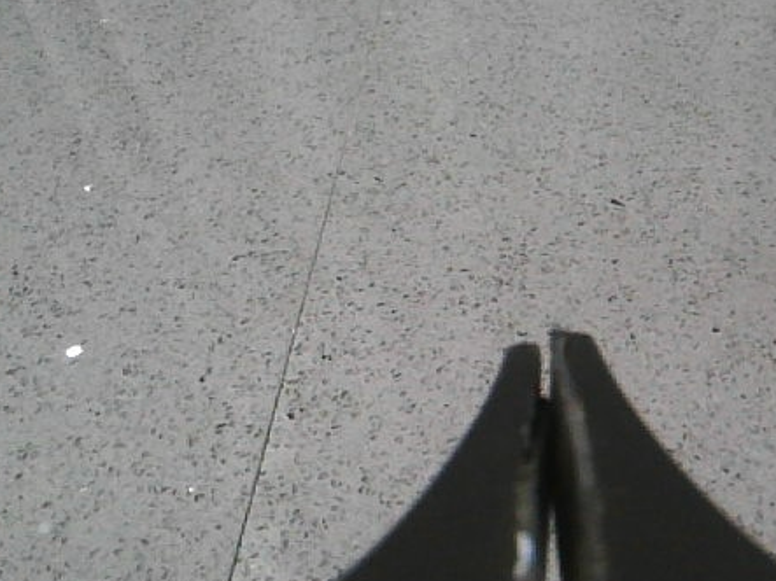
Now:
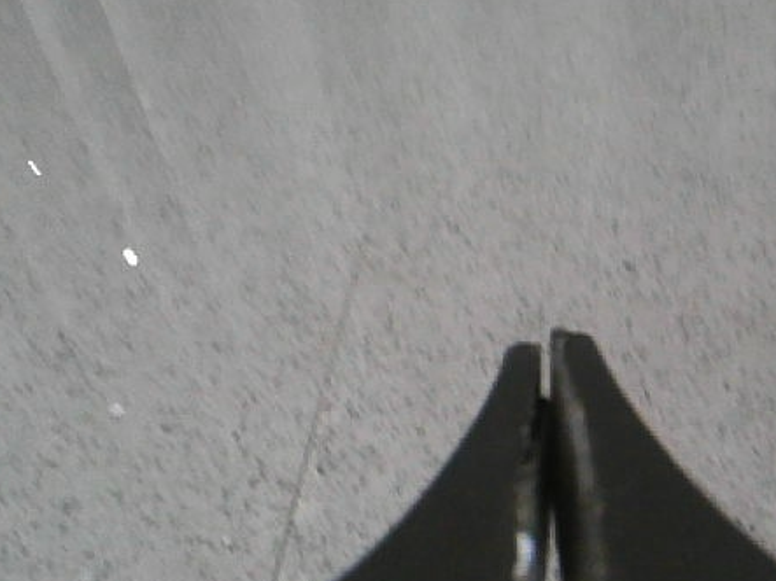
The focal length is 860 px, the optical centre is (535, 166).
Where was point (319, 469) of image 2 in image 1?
[290, 415]
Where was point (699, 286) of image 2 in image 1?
[689, 223]
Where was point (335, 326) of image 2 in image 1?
[306, 263]
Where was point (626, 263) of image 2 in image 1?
[613, 198]
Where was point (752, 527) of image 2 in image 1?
[738, 475]
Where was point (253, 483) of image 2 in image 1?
[219, 429]
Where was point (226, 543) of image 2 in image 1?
[191, 492]
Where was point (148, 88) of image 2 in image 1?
[107, 6]
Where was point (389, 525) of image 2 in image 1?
[362, 473]
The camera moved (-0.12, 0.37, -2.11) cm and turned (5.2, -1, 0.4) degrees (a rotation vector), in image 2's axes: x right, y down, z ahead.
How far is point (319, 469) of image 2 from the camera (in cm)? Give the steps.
Match in image 1: (290, 415)
Lens distortion: small
Without the rotation = (290, 415) rotated by (-5.2, 1, -0.4) degrees = (301, 502)
Parallax in y = 502 - 469 = 33 px
Pixels from centre = 502 - 166 = 336 px
Depth = (focal length * move down - pixels from centre * move ahead) / parallax = (860 * 0.37 - 336 * (-2.11)) / 33 = (318.2 - (-708.96)) / 33 = 1027.16 / 33 = 31.1 cm
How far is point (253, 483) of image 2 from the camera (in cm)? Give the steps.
Match in image 1: (219, 429)
Lens distortion: small
Without the rotation = (219, 429) rotated by (-5.2, 1, -0.4) degrees = (228, 517)
Parallax in y = 517 - 483 = 34 px
Pixels from centre = 517 - 166 = 351 px
Depth = (focal length * move down - pixels from centre * move ahead) / parallax = (860 * 0.37 - 351 * (-2.11)) / 34 = (318.2 - (-740.61)) / 34 = 1058.81 / 34 = 31.1 cm
